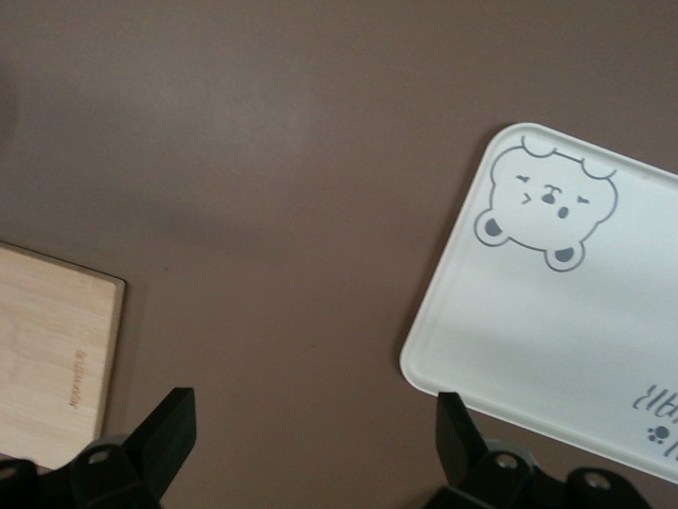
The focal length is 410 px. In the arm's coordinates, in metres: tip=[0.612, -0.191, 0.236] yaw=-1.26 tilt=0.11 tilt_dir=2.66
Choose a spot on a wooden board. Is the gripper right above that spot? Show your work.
Wooden board: at (59, 308)
Going straight down, the gripper lands at: (351, 281)
Error right in the image ≈ -0.299 m
Error up in the image ≈ -0.026 m
Image right, in the arm's axes = (cos(yaw), sin(yaw)) = (cos(-1.26), sin(-1.26)) = (0.306, -0.952)
Image up, in the arm's axes = (-sin(yaw), cos(yaw)) = (0.952, 0.306)
Move = error right × image right + error up × image up = -0.299 × (0.306, -0.952) + (-0.026) × (0.952, 0.306) = (-0.116, 0.277) m
Target = tip + move = (0.612, -0.191) + (-0.116, 0.277) = (0.496, 0.086) m
Length of the move = √((-0.116)² + 0.277²) = 0.300 m
Lined up (within 0.02 m)? 0.300 ≥ 0.02, so no
